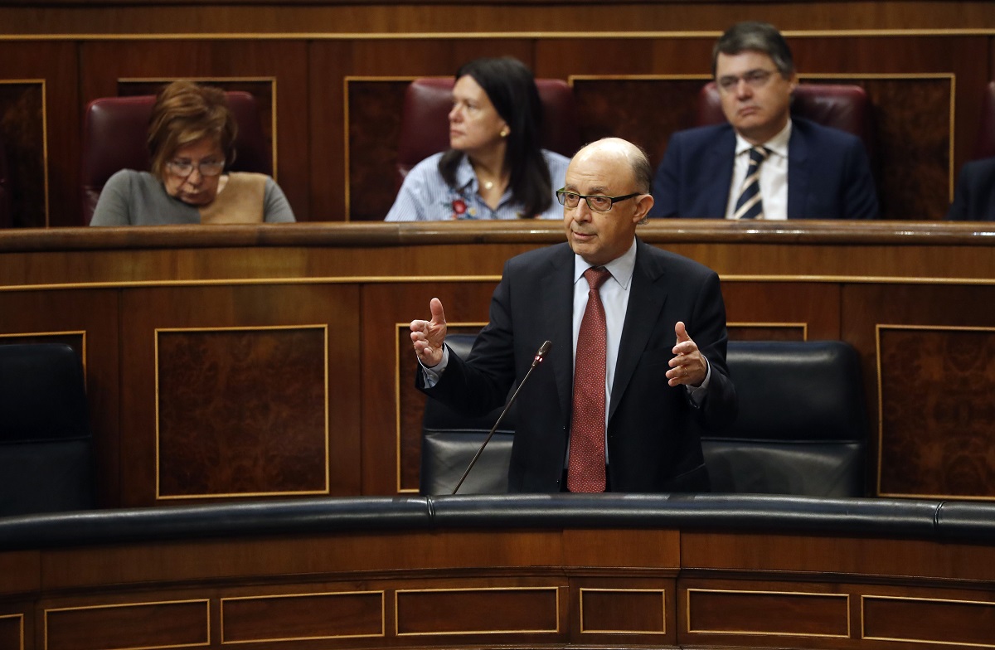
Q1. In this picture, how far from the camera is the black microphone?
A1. 3.37 metres

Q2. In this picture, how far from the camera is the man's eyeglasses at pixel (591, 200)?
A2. 3.59 metres

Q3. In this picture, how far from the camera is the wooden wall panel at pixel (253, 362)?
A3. 4.08 metres

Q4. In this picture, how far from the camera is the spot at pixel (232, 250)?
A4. 4.08 metres

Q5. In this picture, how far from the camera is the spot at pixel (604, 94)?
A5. 5.08 metres

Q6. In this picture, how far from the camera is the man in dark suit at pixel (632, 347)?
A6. 3.61 metres

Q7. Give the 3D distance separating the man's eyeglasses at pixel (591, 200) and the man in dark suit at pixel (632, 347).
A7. 0.28 metres

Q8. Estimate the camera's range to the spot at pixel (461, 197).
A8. 4.72 metres

